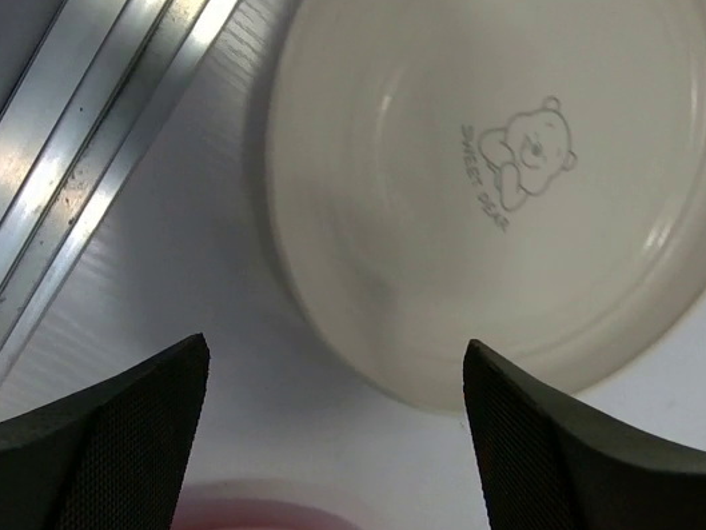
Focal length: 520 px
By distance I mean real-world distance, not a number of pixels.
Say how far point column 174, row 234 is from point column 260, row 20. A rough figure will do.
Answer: I get 7 cm.
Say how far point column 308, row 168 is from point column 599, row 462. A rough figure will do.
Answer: I get 13 cm.
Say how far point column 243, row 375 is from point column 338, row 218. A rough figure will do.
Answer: I get 7 cm.
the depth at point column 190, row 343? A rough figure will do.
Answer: I'd estimate 14 cm.
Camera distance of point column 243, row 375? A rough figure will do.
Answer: It's 20 cm away.
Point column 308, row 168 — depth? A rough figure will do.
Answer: The depth is 17 cm.
